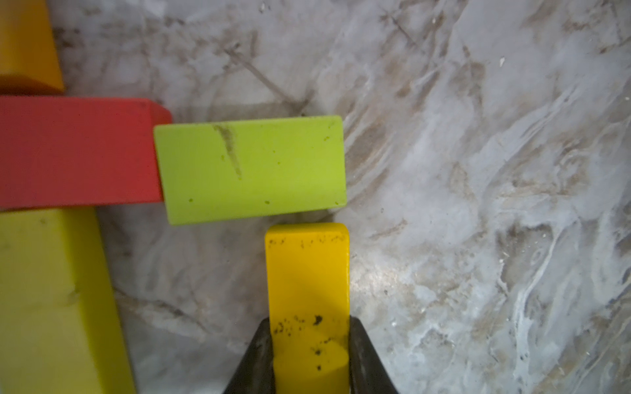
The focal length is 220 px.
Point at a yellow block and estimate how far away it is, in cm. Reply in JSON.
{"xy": [307, 272], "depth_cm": 7.8}
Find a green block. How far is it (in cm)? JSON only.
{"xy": [250, 168], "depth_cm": 7.4}
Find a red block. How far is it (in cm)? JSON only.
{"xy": [74, 150], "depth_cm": 6.5}
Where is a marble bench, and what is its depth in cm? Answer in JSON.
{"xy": [478, 205], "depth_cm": 10.6}
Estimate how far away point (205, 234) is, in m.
0.087
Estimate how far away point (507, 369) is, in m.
0.123
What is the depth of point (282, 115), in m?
0.087
